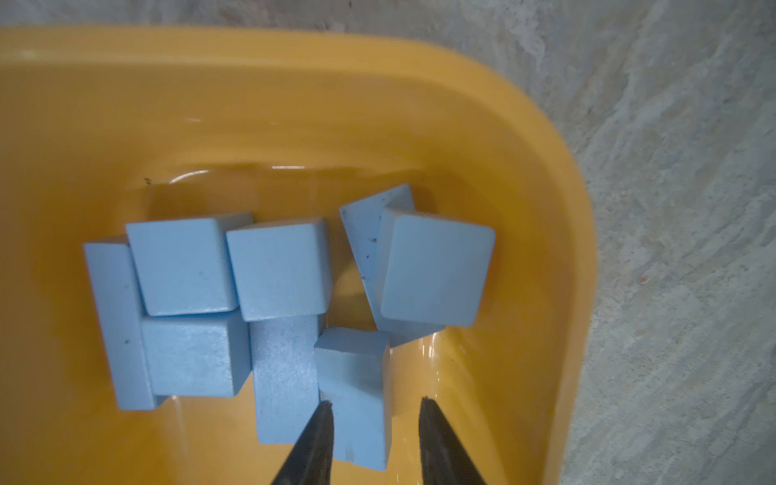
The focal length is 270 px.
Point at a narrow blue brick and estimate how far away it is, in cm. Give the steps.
Location: (109, 256)
Edges: (102, 239), (144, 410)
Span in pixels = √((144 − 102)² + (410 − 239)²) = 176 px
Physical span ≈ 6.1 cm
Depth = focal length × physical span ÷ span in pixels = 270 × 6.1 ÷ 176 = 9.4 cm
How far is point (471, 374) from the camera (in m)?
0.116
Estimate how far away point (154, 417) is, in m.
0.127
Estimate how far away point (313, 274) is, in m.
0.093
